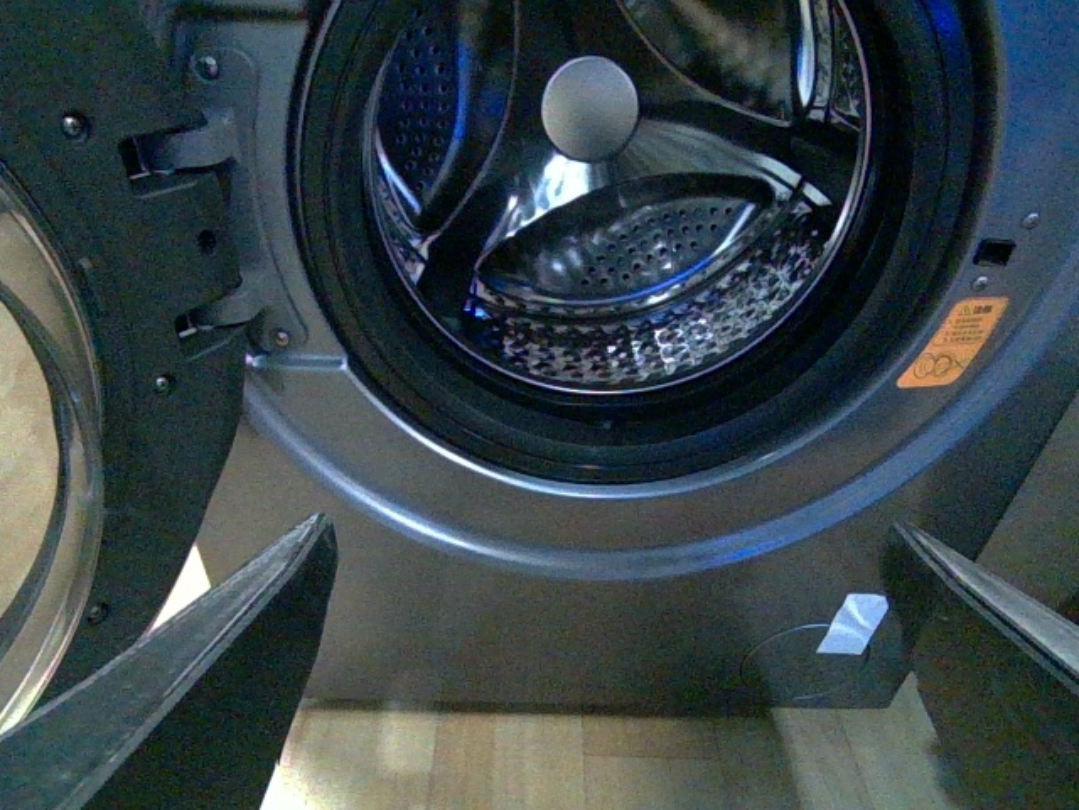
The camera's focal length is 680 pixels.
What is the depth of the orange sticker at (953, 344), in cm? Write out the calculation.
Actual span ≈ 6.5 cm
Edge pixels: (922, 387), (990, 297)
Span in the image = sqrt((990 - 922)^2 + (387 - 297)^2) = 113 px
Distance = focal length * actual span / span in the image = 680 * 6.5 / 113 = 39.1 cm
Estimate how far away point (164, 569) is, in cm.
36.1
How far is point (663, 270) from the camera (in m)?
0.739
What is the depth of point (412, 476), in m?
0.475
